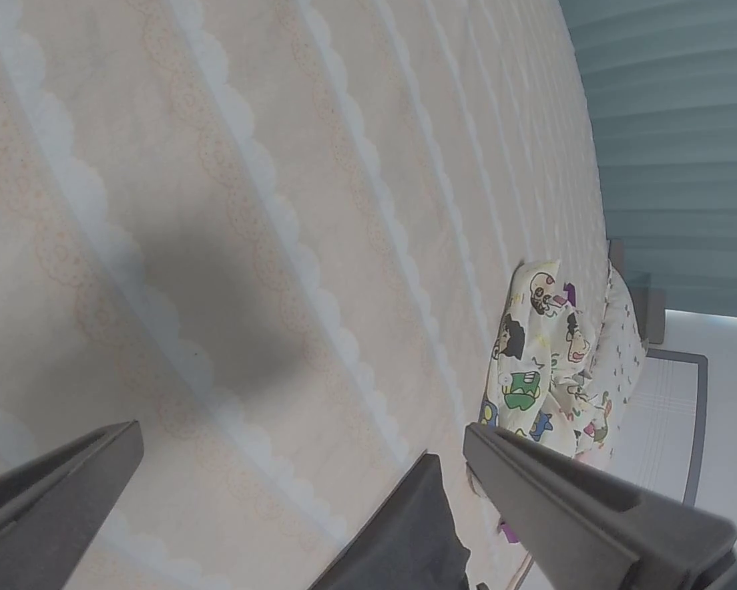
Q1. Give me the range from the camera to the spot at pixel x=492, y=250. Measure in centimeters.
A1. Roughly 35.1 cm.

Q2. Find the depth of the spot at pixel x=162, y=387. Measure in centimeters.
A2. Roughly 12.7 cm.

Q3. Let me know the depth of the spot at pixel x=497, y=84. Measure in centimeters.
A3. Roughly 35.0 cm.

